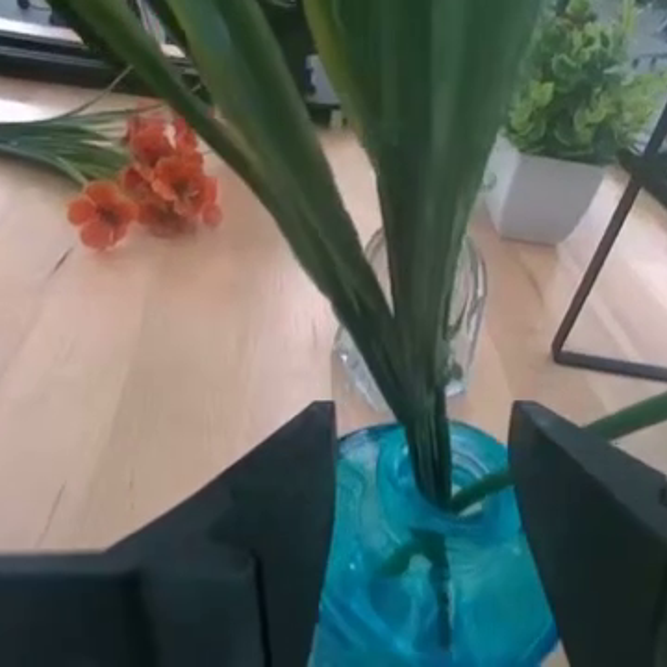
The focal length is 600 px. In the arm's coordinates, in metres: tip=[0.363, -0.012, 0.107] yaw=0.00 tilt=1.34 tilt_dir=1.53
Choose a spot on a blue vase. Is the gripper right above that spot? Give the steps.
Blue vase: at (380, 629)
Spot straight below the gripper: (436, 435)
Offset right in the image: about -0.002 m
Offset up in the image: about -0.011 m
Image right, in the arm's axes = (cos(yaw), sin(yaw)) = (cos(0.00), sin(0.00)) = (1.000, 0.000)
Image up, in the arm's axes = (-sin(yaw), cos(yaw)) = (0.000, 1.000)
Move = offset right * image right + offset up * image up = -0.002 * (1.000, 0.000) + (-0.011) * (0.000, 1.000) = (-0.002, -0.011) m
Goal = tip + move = (0.363, -0.012) + (-0.002, -0.011) = (0.361, -0.023) m
Distance to move = sqrt((-0.002)^2 + (-0.011)^2) = 0.011 m
Lined up (within 0.02 m)? 0.011 < 0.02, so yes
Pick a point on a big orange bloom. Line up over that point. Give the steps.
Big orange bloom: at (104, 212)
Spot straight below the gripper: (436, 435)
Offset right in the image: about -0.151 m
Offset up in the image: about 0.235 m
Image right, in the arm's axes = (cos(yaw), sin(yaw)) = (cos(0.00), sin(0.00)) = (1.000, 0.000)
Image up, in the arm's axes = (-sin(yaw), cos(yaw)) = (0.000, 1.000)
Move = offset right * image right + offset up * image up = -0.151 * (1.000, 0.000) + 0.235 * (0.000, 1.000) = (-0.151, 0.235) m
Goal = tip + move = (0.363, -0.012) + (-0.151, 0.235) = (0.212, 0.223) m
Distance to move = sqrt((-0.151)^2 + 0.235^2) = 0.279 m
Lined up to begin with (within 0.02 m)? 0.279 >= 0.02, so no
